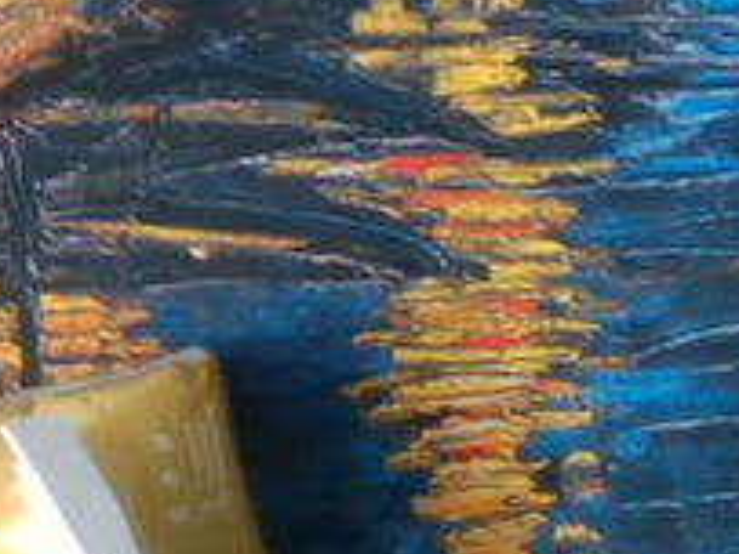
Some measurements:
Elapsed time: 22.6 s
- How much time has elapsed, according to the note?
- 22.6 seconds
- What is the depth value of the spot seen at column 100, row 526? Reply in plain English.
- Along the camera's viewing axis, the spot seen at column 100, row 526 is 31.9 cm out.
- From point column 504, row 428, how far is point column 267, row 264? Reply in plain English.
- Point column 267, row 264 lies at a distance from point column 504, row 428 of about 7.5 cm.
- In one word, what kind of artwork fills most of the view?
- Painting
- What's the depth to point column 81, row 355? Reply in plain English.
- The depth at point column 81, row 355 is 42.3 cm.
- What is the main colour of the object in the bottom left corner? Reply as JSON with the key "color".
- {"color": "gold"}
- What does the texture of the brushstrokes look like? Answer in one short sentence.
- The strokes look thick and raised, with many short horizontal dabs.
